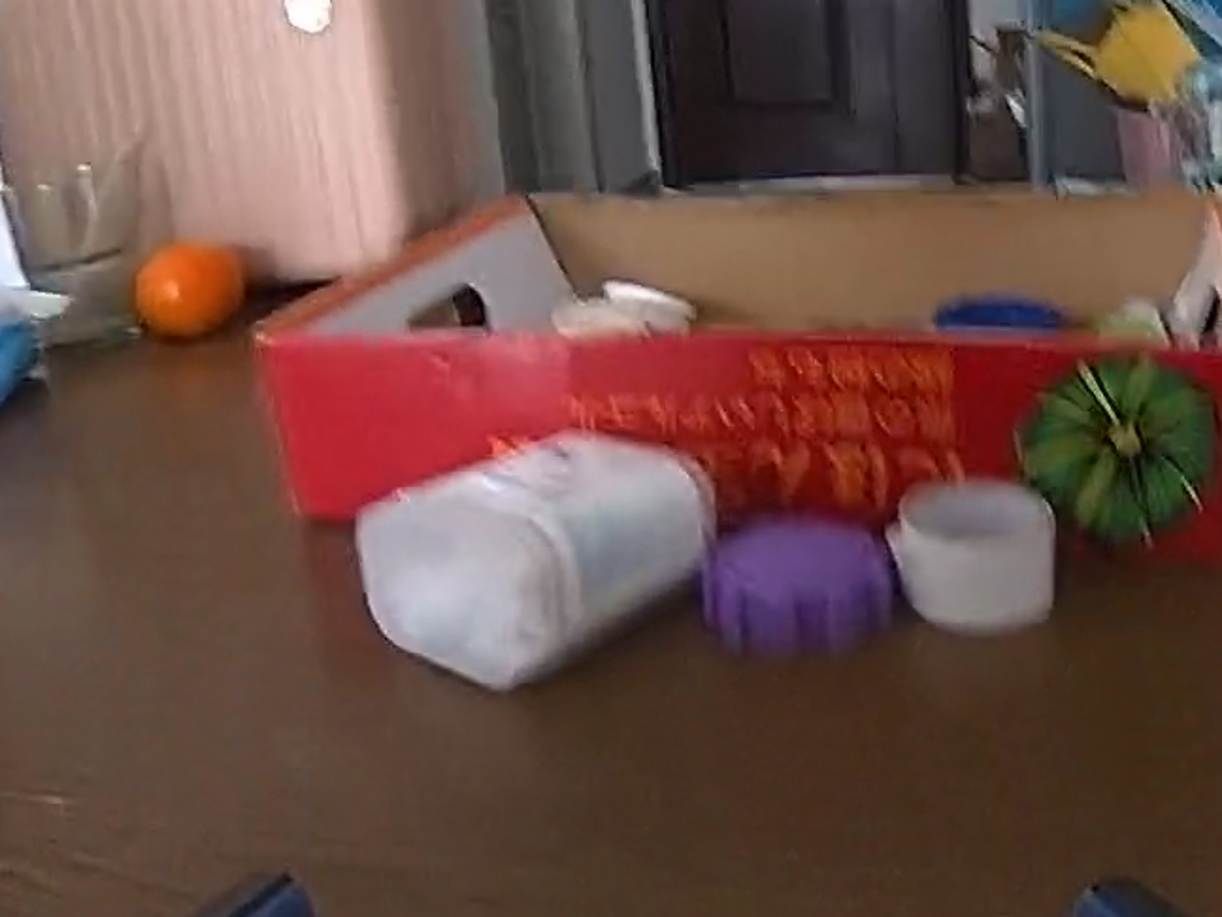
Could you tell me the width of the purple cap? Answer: Around 2.0in
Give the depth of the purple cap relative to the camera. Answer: Around 15.0in
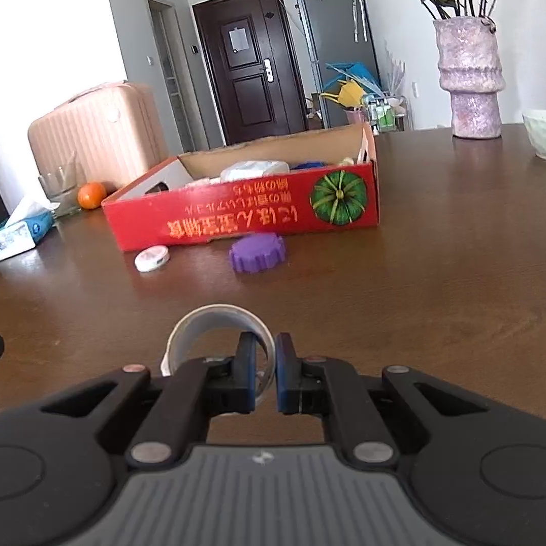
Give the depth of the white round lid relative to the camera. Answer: Around 15.9in
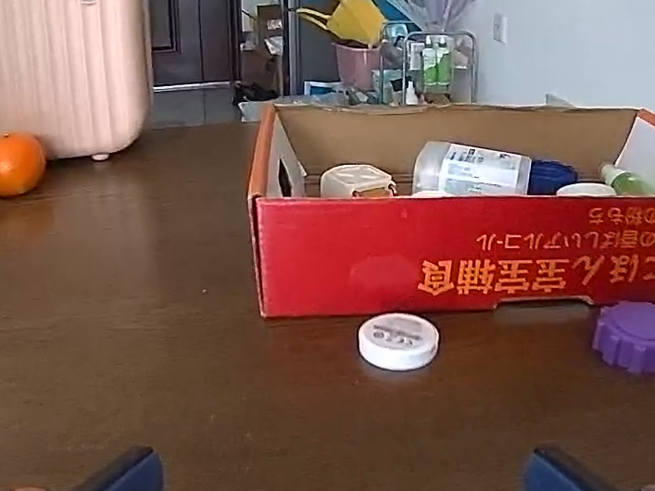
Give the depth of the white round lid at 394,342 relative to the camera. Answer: Around 13.4in
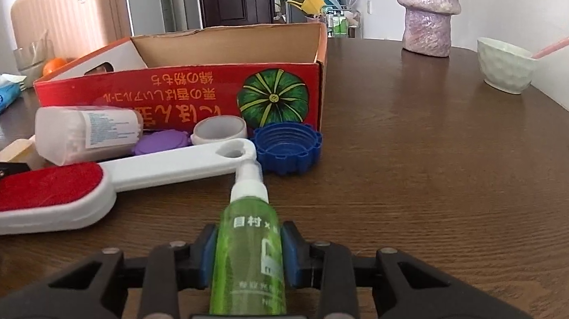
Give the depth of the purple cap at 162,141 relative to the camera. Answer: Around 9.8in
